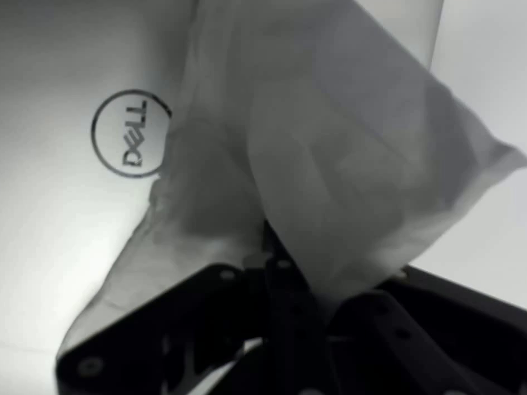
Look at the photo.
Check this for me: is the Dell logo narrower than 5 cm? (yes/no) yes
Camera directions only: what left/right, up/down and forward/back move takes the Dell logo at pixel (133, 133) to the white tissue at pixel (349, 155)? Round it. right 7 cm, down 2 cm, back 6 cm
